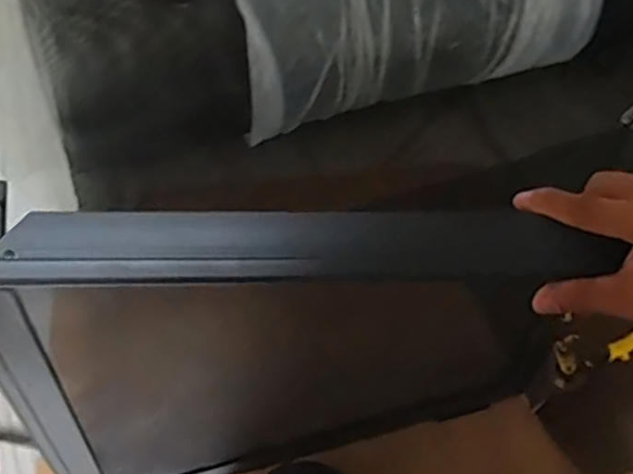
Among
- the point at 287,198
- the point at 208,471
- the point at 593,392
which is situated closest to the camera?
the point at 208,471

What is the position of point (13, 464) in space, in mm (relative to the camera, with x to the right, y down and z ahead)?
(-373, 279, 826)

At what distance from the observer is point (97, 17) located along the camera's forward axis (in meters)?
1.131

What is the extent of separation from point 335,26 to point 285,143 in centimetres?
23.1

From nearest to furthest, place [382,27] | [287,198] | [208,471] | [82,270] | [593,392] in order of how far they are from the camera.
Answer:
[82,270], [208,471], [593,392], [382,27], [287,198]

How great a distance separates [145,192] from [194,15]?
1.087 ft

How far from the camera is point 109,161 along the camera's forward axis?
43.19 inches

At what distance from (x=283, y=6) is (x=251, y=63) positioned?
0.095 m

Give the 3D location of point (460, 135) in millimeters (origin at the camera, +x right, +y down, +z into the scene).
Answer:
(246, -176, 1169)

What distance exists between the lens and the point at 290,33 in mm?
992

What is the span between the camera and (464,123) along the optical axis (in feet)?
3.840

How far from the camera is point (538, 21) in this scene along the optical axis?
1106 millimetres

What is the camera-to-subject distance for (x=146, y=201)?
112.2 centimetres

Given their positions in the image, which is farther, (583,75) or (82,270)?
(583,75)

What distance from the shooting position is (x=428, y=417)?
900 millimetres

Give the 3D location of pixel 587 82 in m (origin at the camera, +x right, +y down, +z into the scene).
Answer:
(0.482, -0.277, 1.220)

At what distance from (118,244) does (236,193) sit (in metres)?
0.766

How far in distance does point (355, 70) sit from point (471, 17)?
0.210 m

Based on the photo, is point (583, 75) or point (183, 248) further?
point (583, 75)

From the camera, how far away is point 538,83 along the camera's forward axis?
1216 mm

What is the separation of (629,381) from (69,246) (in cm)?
80.9

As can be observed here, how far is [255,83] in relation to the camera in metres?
1.018

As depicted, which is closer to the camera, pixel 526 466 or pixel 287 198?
pixel 526 466
